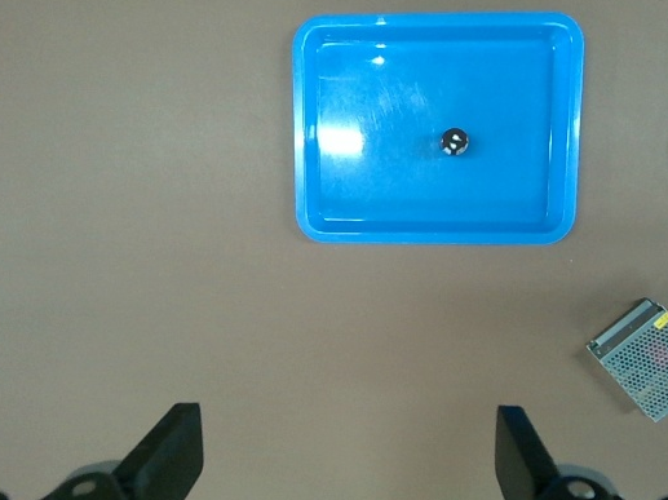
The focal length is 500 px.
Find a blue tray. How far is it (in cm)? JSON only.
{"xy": [383, 83], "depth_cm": 60.5}
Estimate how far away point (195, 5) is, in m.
0.602
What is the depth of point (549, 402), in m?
0.656
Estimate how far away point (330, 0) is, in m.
0.595
